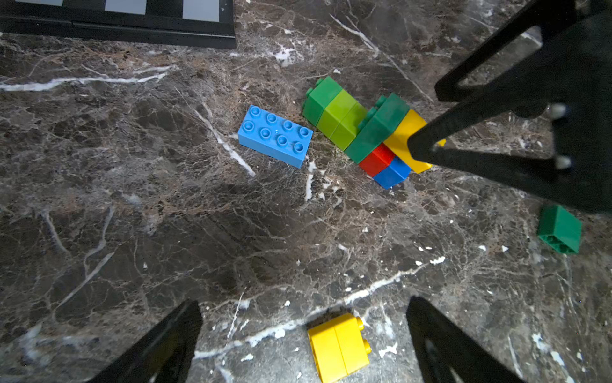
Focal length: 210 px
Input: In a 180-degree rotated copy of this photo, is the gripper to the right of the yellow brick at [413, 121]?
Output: yes
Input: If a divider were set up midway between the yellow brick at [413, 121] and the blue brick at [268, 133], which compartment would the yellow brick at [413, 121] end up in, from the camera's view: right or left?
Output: right
